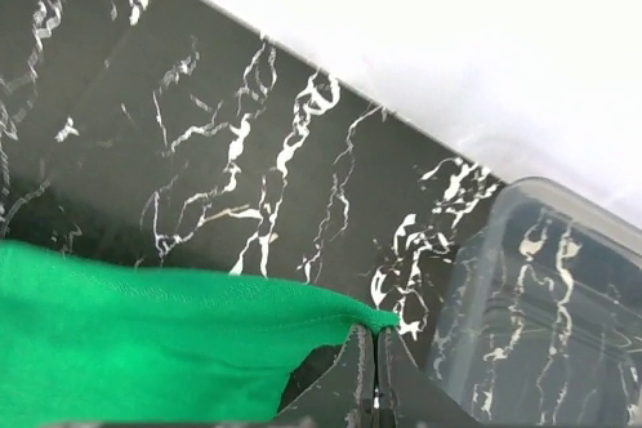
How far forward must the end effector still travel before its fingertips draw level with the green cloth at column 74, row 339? 7.1 centimetres
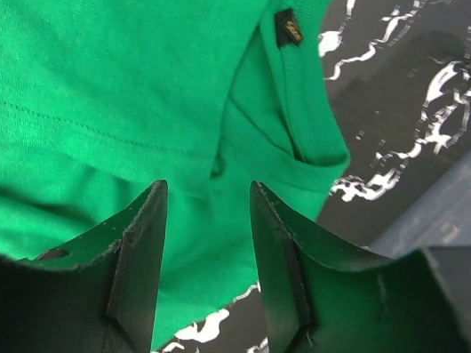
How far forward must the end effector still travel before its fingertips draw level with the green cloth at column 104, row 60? 4.4 centimetres
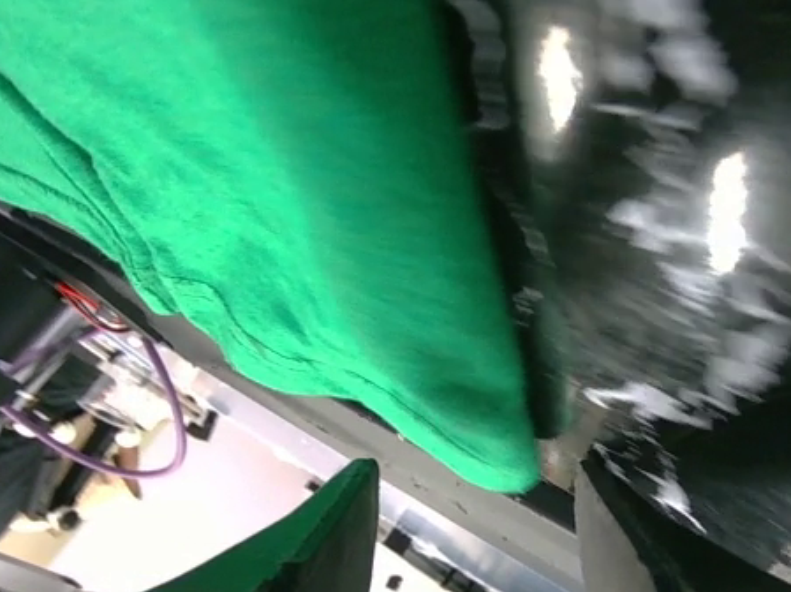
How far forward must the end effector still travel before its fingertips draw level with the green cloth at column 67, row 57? 2.3 centimetres
